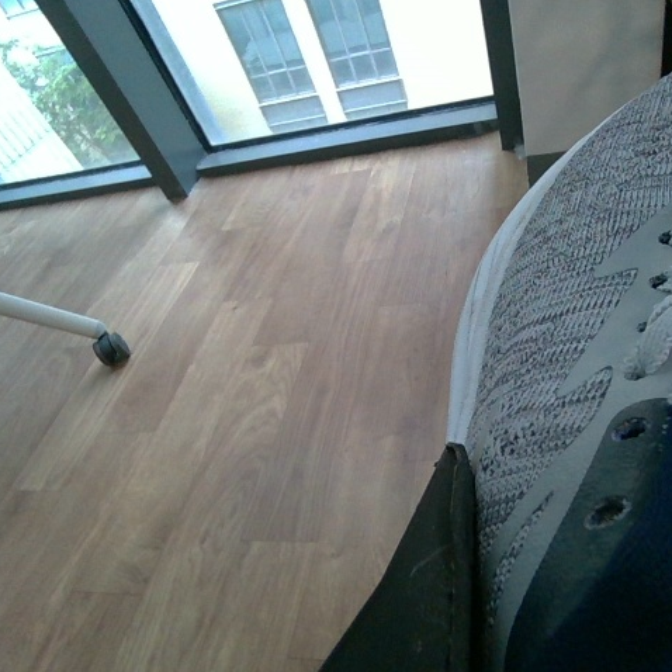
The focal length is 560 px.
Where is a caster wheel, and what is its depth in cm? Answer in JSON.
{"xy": [108, 347], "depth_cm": 101.6}
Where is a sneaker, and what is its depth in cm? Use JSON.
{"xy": [647, 502], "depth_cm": 6.1}
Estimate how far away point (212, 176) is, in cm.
151.8
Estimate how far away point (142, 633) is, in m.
0.647
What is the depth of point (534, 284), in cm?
11.8
